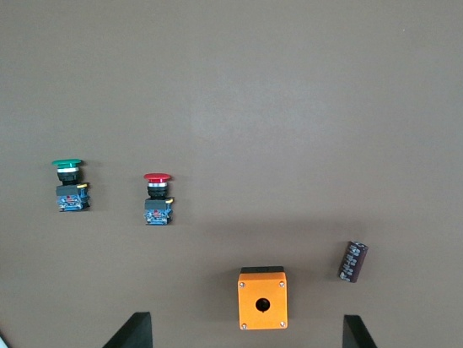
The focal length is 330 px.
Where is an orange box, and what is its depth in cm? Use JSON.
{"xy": [261, 285], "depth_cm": 48.4}
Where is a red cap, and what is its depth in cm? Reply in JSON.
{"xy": [154, 177], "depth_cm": 48.9}
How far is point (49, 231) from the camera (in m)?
0.527
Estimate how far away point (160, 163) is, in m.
0.515
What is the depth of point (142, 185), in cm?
51.9
